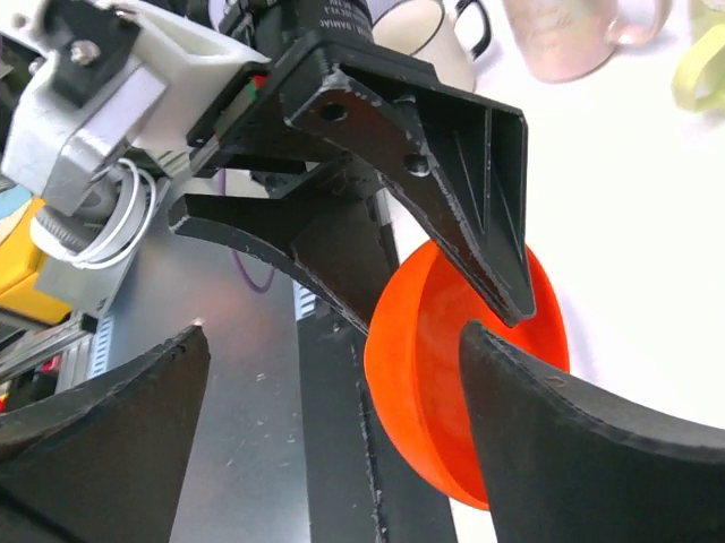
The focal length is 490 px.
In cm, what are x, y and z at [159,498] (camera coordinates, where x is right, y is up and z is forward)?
(-4.6, -5.1, 10.6)

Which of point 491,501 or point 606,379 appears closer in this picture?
point 491,501

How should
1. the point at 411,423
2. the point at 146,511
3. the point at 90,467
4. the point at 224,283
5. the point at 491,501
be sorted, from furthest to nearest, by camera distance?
the point at 224,283
the point at 411,423
the point at 491,501
the point at 146,511
the point at 90,467

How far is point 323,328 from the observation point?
0.494 meters

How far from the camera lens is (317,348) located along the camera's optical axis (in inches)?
19.15

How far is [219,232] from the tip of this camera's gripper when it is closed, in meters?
0.071

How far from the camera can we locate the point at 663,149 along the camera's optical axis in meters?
0.392

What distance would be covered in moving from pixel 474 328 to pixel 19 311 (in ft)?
8.925

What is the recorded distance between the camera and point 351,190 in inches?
8.85

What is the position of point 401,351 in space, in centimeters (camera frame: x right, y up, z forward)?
(1.4, -2.9, 18.0)

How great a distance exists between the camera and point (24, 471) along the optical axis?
6.0 centimetres

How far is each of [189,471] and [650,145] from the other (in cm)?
52.9

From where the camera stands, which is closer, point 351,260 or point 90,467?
point 90,467

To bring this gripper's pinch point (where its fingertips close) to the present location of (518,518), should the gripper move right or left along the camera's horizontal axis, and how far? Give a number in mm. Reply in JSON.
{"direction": "right", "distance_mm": 42}

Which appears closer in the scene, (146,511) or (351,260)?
(146,511)

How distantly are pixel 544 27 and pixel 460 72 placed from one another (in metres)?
0.090

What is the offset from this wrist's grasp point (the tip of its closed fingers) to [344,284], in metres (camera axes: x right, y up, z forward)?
(0.001, 0.013, 0.064)

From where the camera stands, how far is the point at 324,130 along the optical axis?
138 mm

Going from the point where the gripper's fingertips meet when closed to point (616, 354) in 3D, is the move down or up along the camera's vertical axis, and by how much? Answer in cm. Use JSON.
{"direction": "down", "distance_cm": 3.9}

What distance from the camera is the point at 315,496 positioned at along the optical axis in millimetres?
420

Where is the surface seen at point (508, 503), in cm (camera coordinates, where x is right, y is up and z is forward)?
(3.2, -5.2, 11.0)

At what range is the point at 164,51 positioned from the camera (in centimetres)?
13.2

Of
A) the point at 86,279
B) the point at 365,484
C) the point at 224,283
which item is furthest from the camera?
the point at 86,279

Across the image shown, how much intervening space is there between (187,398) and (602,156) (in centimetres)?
40.1

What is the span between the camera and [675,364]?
328 millimetres

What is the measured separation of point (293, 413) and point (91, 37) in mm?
402

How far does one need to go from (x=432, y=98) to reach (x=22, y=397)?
0.867 meters
